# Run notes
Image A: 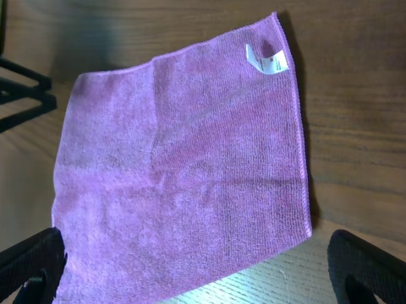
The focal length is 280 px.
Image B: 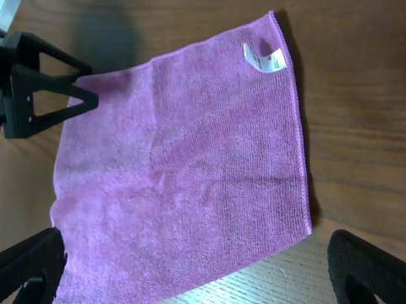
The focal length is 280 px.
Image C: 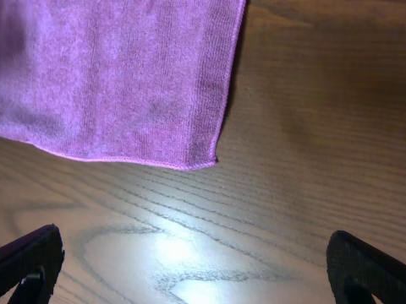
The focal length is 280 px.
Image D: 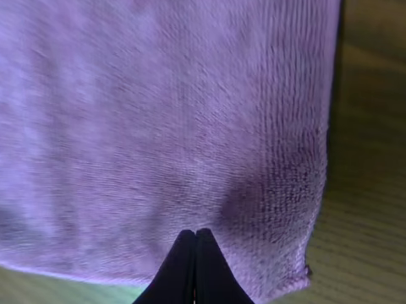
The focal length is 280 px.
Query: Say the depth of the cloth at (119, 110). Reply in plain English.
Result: Looking through the camera, the cloth at (119, 110) is about 127 mm away.
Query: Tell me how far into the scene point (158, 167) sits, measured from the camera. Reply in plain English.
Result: The distance between the camera and point (158, 167) comes out to 125 mm.
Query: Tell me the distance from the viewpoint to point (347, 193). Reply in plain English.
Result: Seen from the camera, point (347, 193) lies at a depth of 111 mm.
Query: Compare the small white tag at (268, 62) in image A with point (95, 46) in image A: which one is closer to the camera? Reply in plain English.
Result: Comparing the small white tag at (268, 62) in image A and point (95, 46) in image A, the smaller distance from the camera belongs to the small white tag at (268, 62) in image A.
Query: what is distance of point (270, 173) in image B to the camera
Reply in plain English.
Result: Point (270, 173) in image B is at a depth of 216 mm.
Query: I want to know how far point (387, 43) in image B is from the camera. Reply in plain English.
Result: From the lens, point (387, 43) in image B is about 194 mm away.
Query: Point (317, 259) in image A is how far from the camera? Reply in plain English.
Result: In camera coordinates, point (317, 259) in image A has a depth of 203 mm.
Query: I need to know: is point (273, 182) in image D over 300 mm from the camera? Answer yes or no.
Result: no
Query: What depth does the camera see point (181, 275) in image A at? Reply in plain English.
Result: The range from the camera to point (181, 275) in image A is 242 mm.
